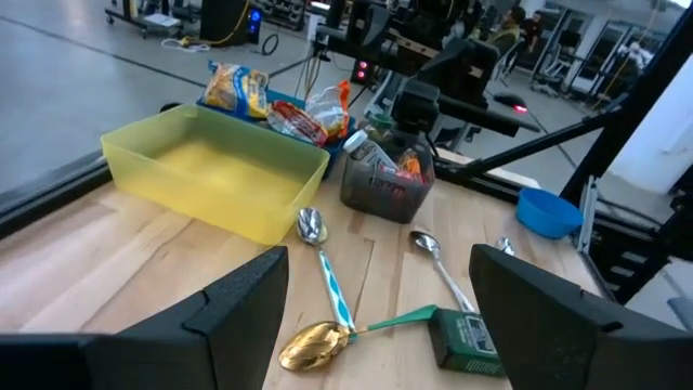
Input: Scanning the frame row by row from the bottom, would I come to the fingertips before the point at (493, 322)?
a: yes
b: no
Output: b
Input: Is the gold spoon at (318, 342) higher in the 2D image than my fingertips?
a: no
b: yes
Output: a
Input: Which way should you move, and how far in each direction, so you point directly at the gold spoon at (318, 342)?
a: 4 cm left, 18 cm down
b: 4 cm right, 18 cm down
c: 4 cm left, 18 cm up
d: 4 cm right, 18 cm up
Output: a
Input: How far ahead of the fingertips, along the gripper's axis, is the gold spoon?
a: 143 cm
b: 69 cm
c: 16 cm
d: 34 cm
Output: c
